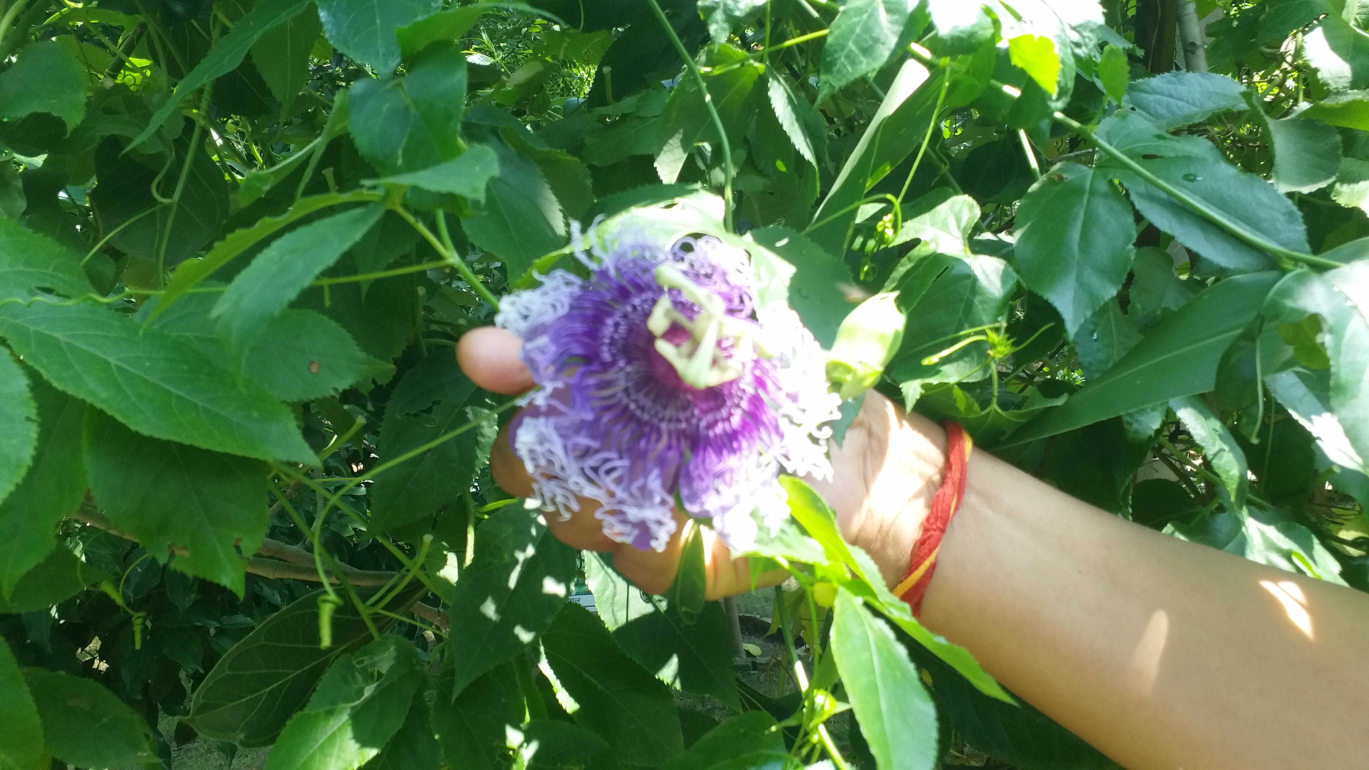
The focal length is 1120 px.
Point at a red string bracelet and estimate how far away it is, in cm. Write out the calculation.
Pixel: (937, 518)
Edge pixels: (913, 614), (964, 429)
Size in pixels = sqrt((964 - 913)^2 + (614 - 429)^2) = 192 px
True size ≈ 6.4 cm
Distance = focal length * true size / size in pixels = 1120 * 6.4 / 192 = 37.3 cm
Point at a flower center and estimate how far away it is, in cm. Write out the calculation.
Pixel: (701, 333)
Edge pixels: (656, 267), (737, 377)
Size in pixels = sqrt((737 - 656)^2 + (377 - 267)^2) = 137 px
True size ≈ 3.5 cm
Distance = focal length * true size / size in pixels = 1120 * 3.5 / 137 = 28.6 cm
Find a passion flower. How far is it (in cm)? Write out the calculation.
Pixel: (668, 392)
Edge pixels: (512, 293), (824, 477)
Size in pixels = sqrt((824 - 512)^2 + (477 - 293)^2) = 362 px
True size ≈ 9.6 cm
Distance = focal length * true size / size in pixels = 1120 * 9.6 / 362 = 29.7 cm
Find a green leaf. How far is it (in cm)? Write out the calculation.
Pixel: (1162, 358)
Edge pixels: (1009, 443), (1277, 278)
Size in pixels = sqrt((1277 - 1009)^2 + (443 - 278)^2) = 315 px
True size ≈ 9.9 cm
Distance = focal length * true size / size in pixels = 1120 * 9.9 / 315 = 35.2 cm
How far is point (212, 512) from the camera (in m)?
0.323
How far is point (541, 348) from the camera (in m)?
0.294
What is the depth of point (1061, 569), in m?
0.379
